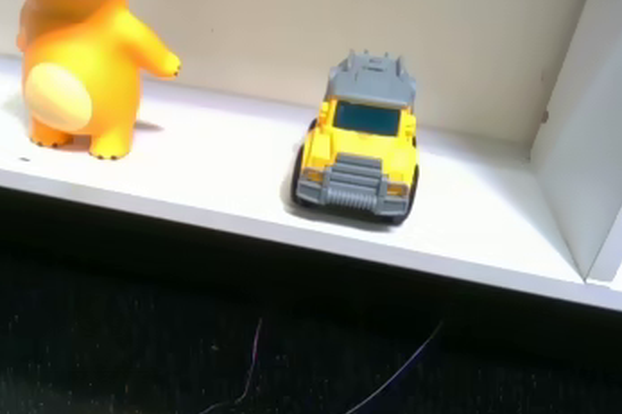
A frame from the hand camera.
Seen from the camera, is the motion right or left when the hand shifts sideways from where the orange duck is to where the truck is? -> Right
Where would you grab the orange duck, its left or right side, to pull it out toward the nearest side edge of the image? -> Left
